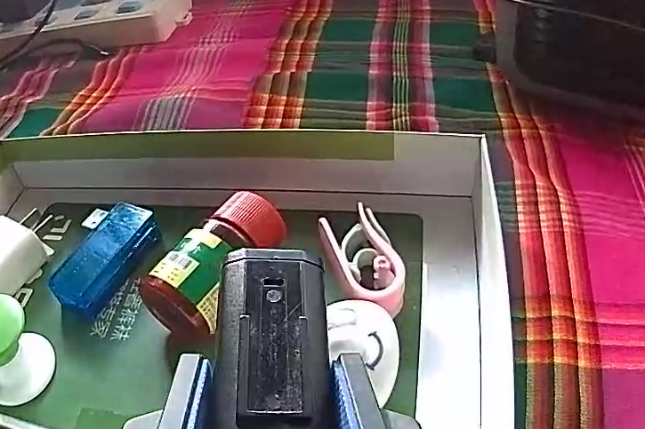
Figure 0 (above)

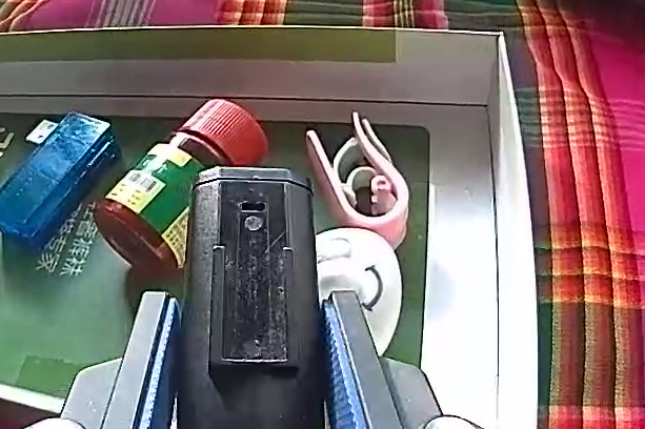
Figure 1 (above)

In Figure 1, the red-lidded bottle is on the left.
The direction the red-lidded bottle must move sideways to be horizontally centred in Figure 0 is right.
